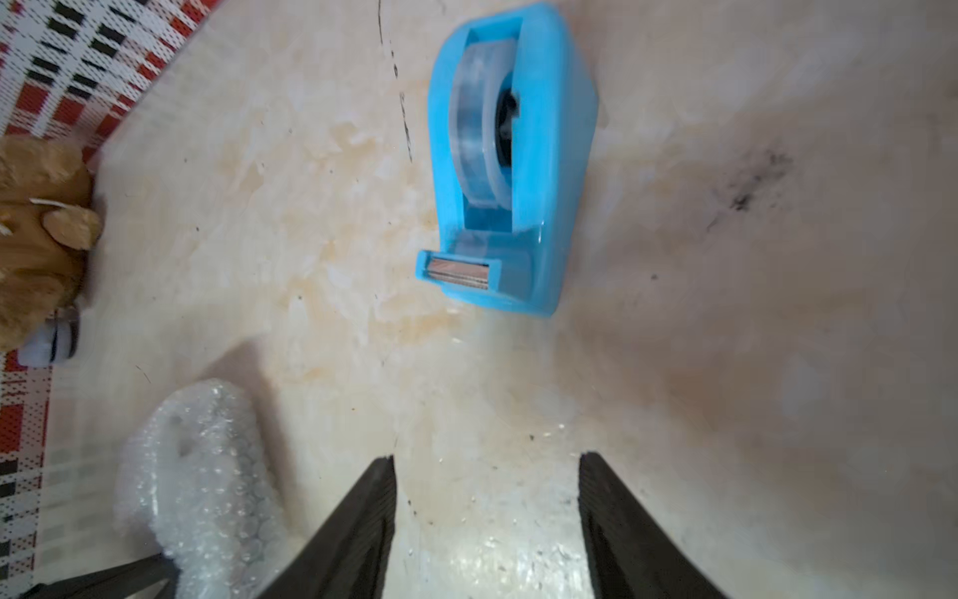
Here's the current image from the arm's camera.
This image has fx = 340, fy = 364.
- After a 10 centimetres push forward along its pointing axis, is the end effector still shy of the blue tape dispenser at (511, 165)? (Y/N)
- N.
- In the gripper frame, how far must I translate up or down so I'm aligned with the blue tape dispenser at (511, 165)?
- 7.3 centimetres up.
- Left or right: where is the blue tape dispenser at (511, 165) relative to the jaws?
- Right.
